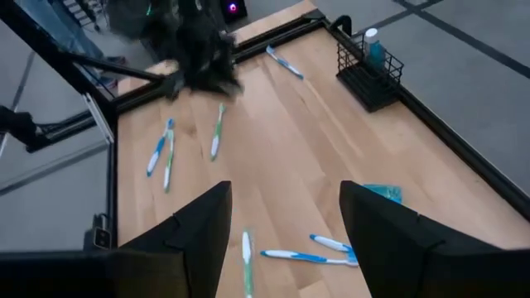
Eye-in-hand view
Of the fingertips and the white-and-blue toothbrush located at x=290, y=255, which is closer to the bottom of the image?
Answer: The white-and-blue toothbrush located at x=290, y=255 is closer to the bottom edge than the fingertips.
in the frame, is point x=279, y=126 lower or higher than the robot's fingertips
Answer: Point x=279, y=126 is higher in the frame.
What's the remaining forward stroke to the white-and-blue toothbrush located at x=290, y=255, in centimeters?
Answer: Estimated 28.3 cm.
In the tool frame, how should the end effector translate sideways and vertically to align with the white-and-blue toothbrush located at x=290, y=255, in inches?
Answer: Move the gripper 1.4 in right and 11.6 in down.
